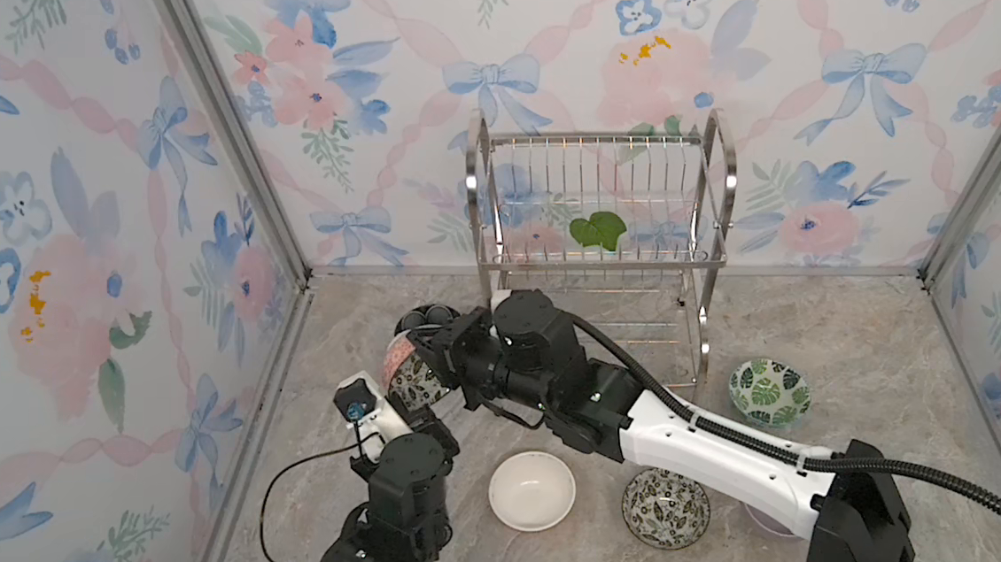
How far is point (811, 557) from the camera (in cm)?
52.2
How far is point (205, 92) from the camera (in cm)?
94.5
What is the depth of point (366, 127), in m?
1.037
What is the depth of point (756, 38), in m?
0.938
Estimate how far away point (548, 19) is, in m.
0.921
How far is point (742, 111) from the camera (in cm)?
101.7
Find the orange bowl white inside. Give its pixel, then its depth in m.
(532, 490), 0.931 m
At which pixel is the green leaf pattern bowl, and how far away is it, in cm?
(767, 390), 105.4 cm
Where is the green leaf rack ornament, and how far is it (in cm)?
(602, 227), 90.3 cm
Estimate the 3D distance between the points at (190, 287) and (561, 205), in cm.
59.0
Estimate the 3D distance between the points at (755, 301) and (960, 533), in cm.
48.6
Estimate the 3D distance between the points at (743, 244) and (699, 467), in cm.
75.0
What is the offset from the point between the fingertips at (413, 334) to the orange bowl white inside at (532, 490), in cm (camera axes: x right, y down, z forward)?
12.4, 21.9, 17.7
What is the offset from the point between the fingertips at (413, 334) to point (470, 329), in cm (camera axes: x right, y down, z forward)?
7.8, -0.4, -7.6
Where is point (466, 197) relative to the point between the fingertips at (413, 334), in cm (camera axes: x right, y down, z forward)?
5.4, -16.4, 4.2
